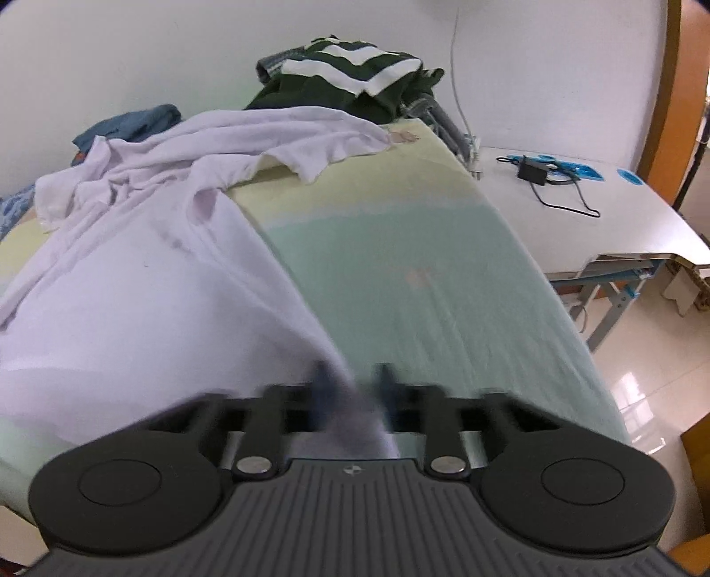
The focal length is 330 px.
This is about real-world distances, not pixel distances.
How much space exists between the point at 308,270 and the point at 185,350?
0.10 metres

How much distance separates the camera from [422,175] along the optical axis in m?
0.34

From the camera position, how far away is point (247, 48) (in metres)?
0.56

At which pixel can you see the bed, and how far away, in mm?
(421, 275), 223 mm

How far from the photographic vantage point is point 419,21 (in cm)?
54.4

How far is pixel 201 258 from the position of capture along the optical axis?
0.24 meters

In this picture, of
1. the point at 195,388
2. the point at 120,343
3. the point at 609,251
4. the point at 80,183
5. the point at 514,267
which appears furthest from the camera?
the point at 609,251

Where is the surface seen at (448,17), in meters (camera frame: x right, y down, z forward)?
(0.212, -0.610, 0.533)

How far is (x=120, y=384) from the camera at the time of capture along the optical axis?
0.16 metres

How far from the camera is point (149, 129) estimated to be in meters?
0.48

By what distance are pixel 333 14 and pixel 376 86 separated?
28.9 cm

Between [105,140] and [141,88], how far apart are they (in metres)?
0.34

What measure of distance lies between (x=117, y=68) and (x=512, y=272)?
36.05 inches

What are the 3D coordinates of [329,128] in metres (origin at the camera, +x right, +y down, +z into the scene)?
(-0.032, -0.206, 0.392)

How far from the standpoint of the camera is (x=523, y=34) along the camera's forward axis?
545 mm

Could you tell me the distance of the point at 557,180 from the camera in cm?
62.1

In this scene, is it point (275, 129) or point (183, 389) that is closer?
point (183, 389)

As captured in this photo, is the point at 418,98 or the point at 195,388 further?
the point at 418,98
